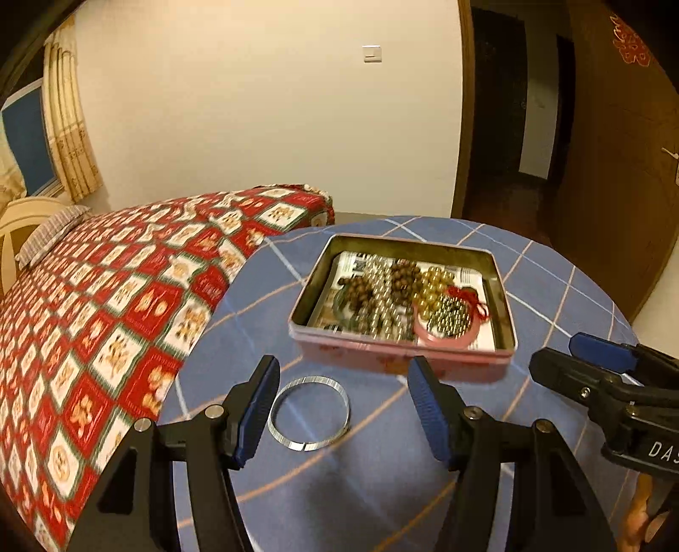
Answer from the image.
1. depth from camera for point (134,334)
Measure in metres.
Its depth is about 0.264 m.
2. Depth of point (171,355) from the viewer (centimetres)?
Maybe 25.5 cm.
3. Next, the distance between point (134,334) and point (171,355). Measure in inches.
Around 3.1 in, point to point.
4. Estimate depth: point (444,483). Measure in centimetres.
Somewhere near 14.6 cm.
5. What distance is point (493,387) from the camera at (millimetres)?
Maybe 198 mm.
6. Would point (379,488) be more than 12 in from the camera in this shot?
No.
